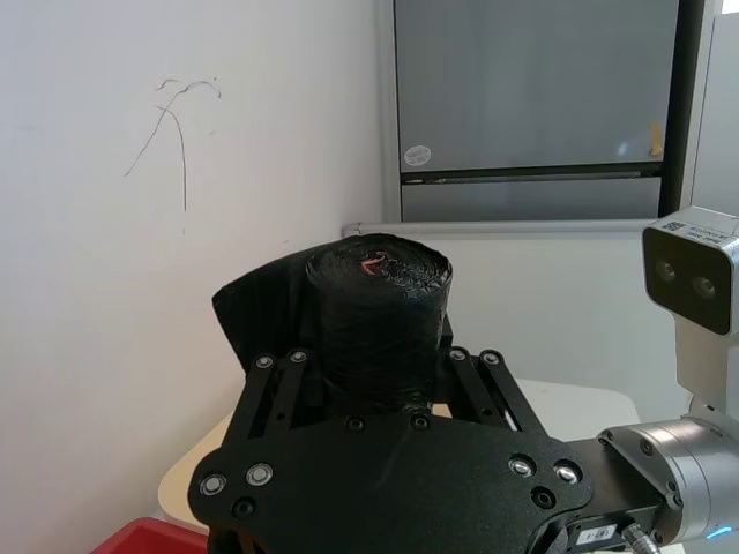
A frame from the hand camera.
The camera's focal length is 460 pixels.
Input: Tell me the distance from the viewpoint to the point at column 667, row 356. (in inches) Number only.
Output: 33.9
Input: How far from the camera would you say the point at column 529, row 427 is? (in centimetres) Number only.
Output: 13.5
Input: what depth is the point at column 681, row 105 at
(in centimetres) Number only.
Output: 101.2
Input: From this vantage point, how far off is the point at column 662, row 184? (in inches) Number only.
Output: 42.9
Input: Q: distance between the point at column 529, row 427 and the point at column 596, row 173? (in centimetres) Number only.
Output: 116.0
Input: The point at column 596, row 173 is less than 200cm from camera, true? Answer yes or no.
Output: yes
